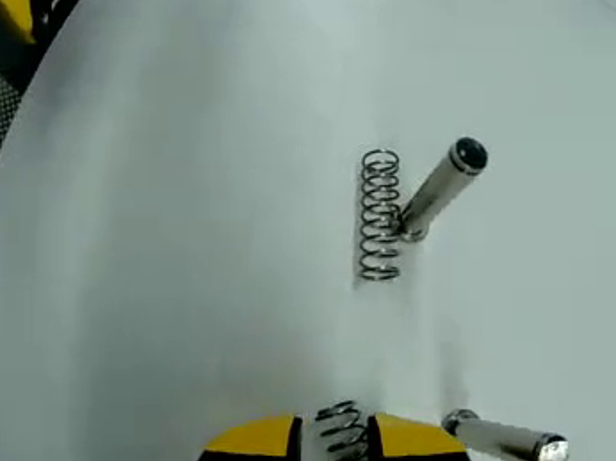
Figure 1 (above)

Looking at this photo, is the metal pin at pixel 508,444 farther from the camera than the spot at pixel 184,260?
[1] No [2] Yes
1
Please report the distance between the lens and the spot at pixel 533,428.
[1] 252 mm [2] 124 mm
2
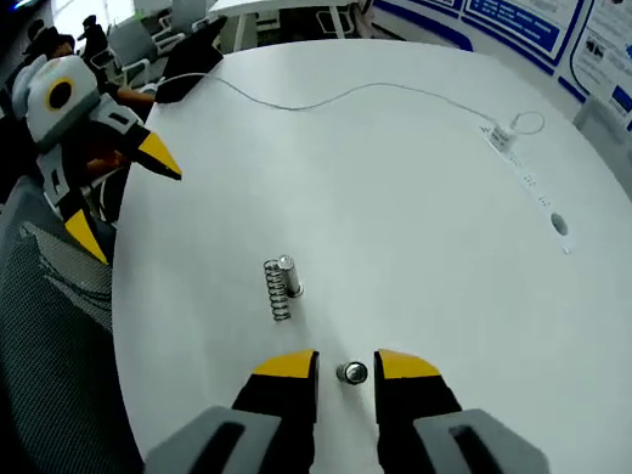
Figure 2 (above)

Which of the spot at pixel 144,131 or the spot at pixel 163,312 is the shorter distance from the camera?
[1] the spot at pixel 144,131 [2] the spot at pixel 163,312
1
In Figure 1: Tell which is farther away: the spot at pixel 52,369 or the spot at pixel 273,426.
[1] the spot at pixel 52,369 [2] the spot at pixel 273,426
1
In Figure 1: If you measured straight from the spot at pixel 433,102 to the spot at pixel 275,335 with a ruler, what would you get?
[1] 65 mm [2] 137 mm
2
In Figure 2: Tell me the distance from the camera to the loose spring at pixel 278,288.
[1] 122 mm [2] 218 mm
2
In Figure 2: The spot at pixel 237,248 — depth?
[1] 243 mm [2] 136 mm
1
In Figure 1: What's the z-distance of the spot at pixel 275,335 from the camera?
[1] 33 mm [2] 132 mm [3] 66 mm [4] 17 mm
2
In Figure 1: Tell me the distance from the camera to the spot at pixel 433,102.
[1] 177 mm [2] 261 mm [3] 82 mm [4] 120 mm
1
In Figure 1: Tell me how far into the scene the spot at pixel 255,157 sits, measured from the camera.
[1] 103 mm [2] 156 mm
2
